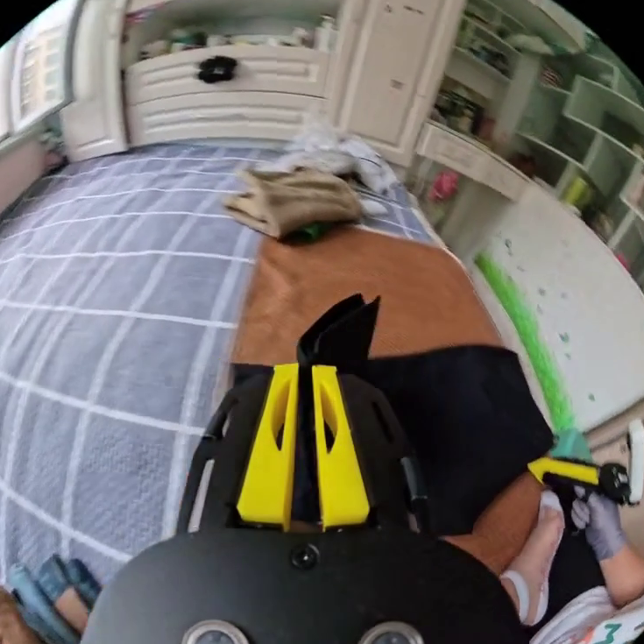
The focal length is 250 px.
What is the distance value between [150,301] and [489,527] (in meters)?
1.481

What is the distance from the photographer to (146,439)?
1.684ft

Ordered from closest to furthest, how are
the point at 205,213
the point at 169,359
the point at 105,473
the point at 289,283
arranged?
1. the point at 105,473
2. the point at 169,359
3. the point at 289,283
4. the point at 205,213

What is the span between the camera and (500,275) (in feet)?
9.675

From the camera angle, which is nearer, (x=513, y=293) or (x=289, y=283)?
(x=289, y=283)

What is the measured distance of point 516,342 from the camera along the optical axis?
2.519m

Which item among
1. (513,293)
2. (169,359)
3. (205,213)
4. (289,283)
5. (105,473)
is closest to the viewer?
(105,473)

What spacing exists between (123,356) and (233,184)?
1.468 meters

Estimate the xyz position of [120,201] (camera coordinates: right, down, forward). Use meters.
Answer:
(-1.384, -0.939, 1.306)

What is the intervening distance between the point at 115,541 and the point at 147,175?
7.902 ft

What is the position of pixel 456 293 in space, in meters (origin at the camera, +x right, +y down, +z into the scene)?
(0.755, -0.186, 1.301)

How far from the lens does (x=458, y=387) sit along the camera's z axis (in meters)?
0.838

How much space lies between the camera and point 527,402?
0.868 meters

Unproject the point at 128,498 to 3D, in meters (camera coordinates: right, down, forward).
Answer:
(-0.498, 0.425, 0.395)

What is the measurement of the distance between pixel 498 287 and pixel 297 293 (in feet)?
10.571

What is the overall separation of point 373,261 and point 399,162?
6.083 ft

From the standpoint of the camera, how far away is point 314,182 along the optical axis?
1.374m

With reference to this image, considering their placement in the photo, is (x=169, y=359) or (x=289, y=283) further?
(x=289, y=283)

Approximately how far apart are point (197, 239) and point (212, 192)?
60.9 centimetres

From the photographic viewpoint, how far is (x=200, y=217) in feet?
4.140

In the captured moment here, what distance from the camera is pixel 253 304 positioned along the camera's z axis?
0.924 m

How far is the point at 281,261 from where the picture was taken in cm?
112.0

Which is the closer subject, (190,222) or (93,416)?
(93,416)
